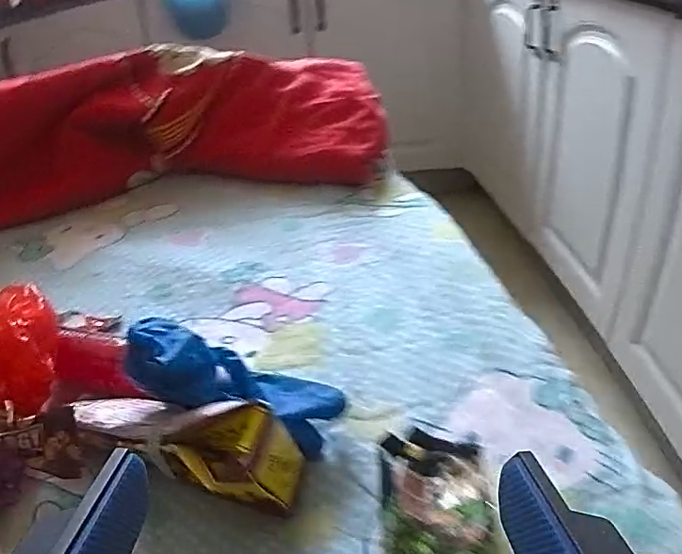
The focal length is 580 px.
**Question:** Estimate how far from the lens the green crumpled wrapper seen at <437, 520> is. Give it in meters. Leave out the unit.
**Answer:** 0.200

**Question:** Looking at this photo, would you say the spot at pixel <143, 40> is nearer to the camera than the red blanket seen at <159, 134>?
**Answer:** nope

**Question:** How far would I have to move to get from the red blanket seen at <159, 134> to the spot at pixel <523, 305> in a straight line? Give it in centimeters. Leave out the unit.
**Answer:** 96.2

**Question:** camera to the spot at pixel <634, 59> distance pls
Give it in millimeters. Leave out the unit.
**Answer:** 769

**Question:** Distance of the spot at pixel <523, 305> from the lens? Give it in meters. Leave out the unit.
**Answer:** 1.234

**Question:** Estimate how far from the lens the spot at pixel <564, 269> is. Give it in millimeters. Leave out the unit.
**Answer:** 1130

